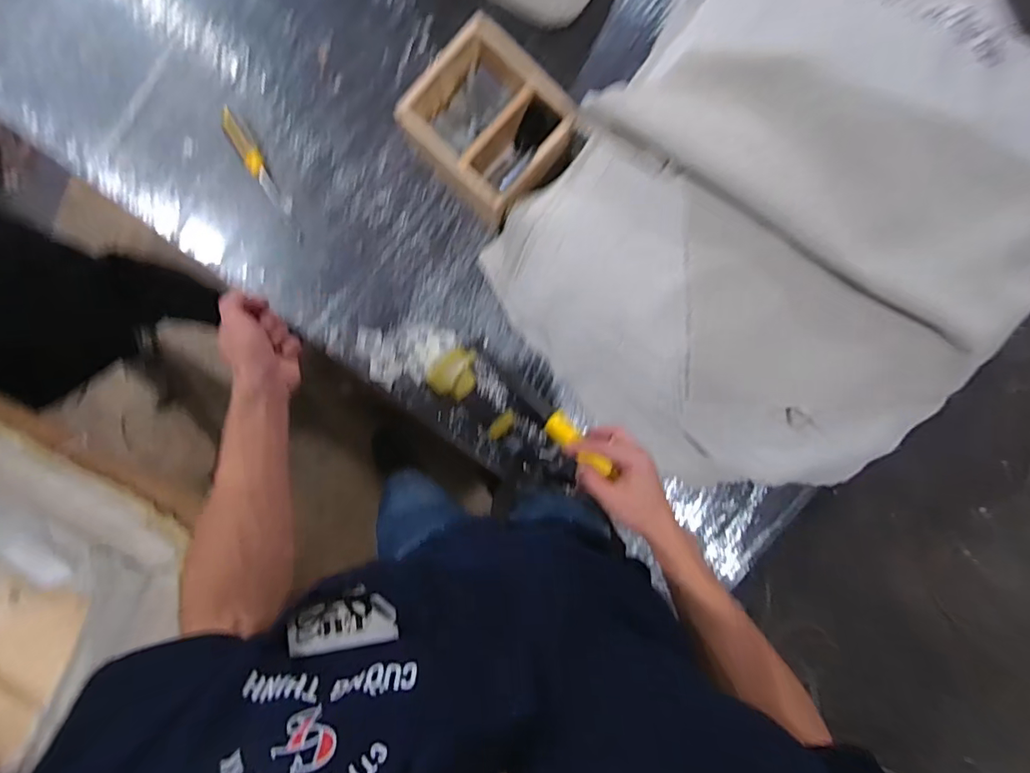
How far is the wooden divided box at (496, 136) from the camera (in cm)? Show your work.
Endpoints: (430, 64), (547, 181)
Actual span ≈ 26.7 cm
Span in the image = √((547 − 430)² + (181 − 64)²) = 165 px
Focal length ≈ 510 px
Distance = focal length × actual span / span in the image = 510 × 26.7 / 165 = 82.5 cm
